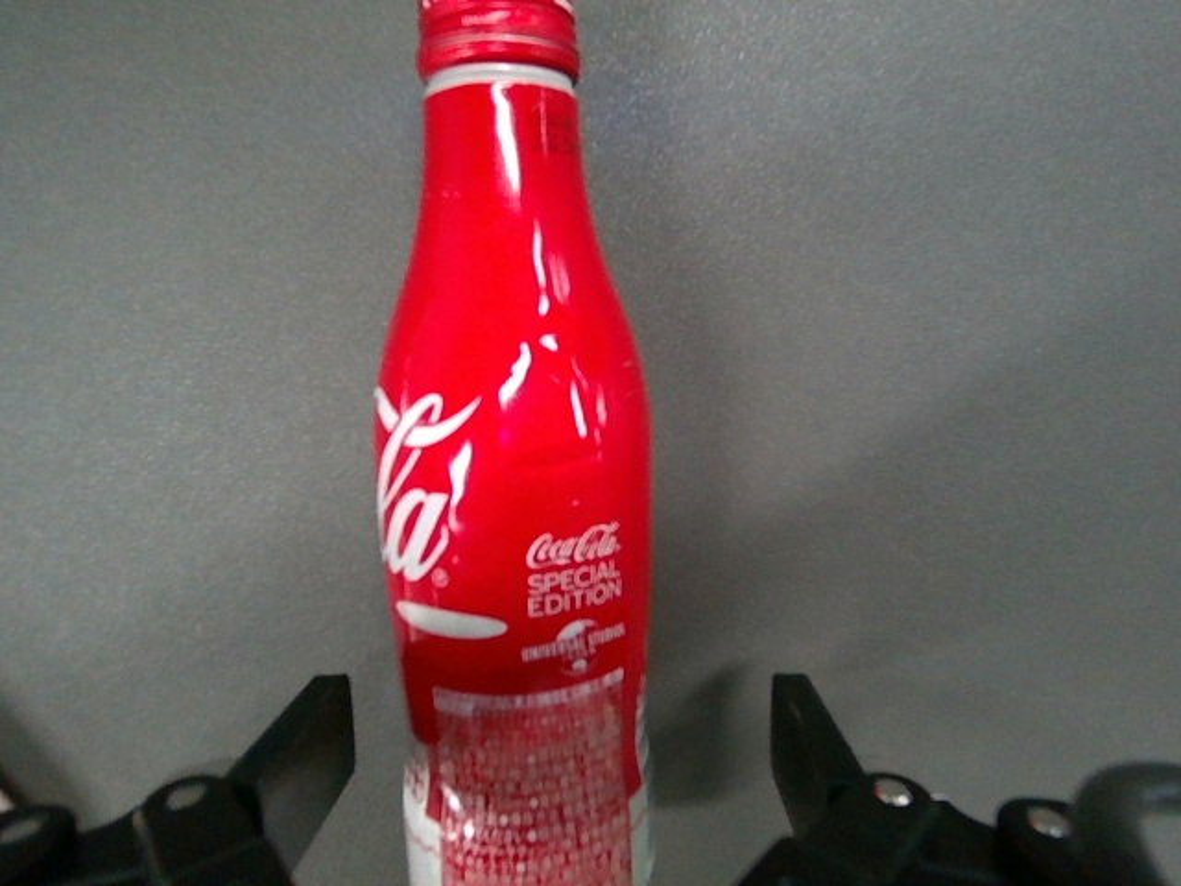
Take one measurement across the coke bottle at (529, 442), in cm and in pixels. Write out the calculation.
True size ~ 4.5 cm
Endpoints: (377, 443), (648, 442)
Size in the image = sqrt((648 - 377)**2 + (443 - 442)**2) = 271 px
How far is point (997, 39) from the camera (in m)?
0.14
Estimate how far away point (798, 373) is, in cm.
15.3
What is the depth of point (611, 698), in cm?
11.9
